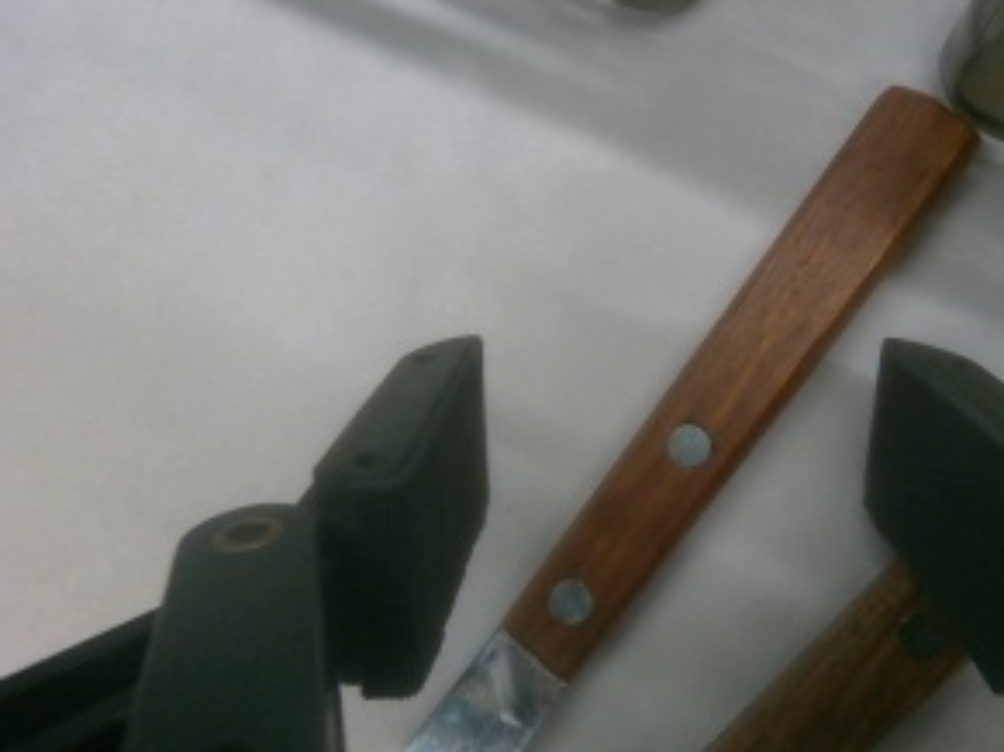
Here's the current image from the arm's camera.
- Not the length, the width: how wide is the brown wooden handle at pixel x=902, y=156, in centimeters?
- 1.3 centimeters
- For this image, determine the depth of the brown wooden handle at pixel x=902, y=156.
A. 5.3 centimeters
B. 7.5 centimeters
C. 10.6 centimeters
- C.
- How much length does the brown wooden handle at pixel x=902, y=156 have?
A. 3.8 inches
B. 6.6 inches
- A.
